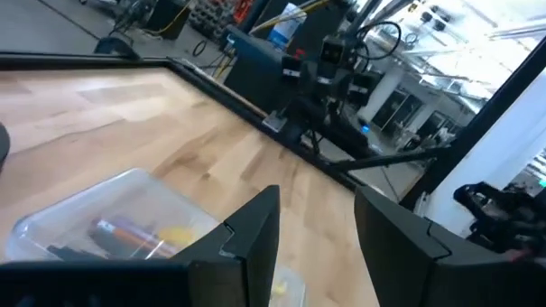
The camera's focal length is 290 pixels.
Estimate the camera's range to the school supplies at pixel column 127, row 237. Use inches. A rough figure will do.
11
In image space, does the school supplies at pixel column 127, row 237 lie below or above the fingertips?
below
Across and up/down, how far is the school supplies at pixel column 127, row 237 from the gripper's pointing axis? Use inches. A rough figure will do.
left 6, then down 5
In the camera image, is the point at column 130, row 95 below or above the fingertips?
above
